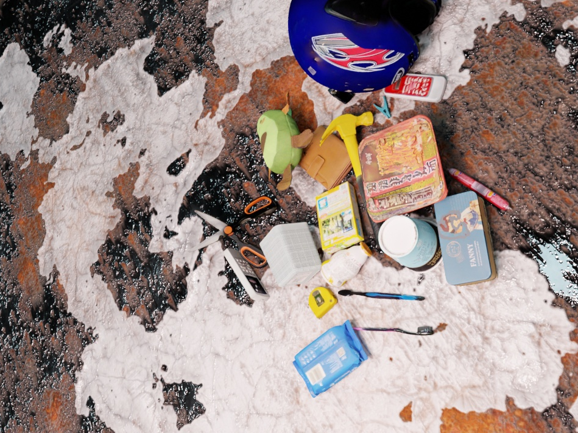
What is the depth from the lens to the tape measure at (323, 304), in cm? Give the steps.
Edges: (312, 310), (332, 291)
Real size across the view: about 5.9 cm
Size in pixels = sqrt((332 - 312)^2 + (310 - 291)^2) = 28 px
Focal length: about 560 px
Distance = focal length * real size / size in pixels = 560 * 5.9 / 28 = 118.0 cm
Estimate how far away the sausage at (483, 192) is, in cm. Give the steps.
Edges: (449, 168), (510, 209)
Real size across the view: about 14.2 cm
Size in pixels = sqrt((510 - 449)^2 + (209 - 168)^2) = 73 px
Distance = focal length * real size / size in pixels = 560 * 14.2 / 73 = 108.9 cm
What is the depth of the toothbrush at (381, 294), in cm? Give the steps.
Edges: (338, 292), (424, 298)
Real size across the view: about 17.6 cm
Size in pixels = sqrt((424 - 338)^2 + (298 - 292)^2) = 86 px
Distance = focal length * real size / size in pixels = 560 * 17.6 / 86 = 114.6 cm
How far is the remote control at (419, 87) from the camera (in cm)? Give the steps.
Edges: (384, 88), (443, 95)
Real size across the view: about 12.7 cm
Size in pixels = sqrt((443 - 384)^2 + (95 - 88)^2) = 59 px
Distance = focal length * real size / size in pixels = 560 * 12.7 / 59 = 120.5 cm
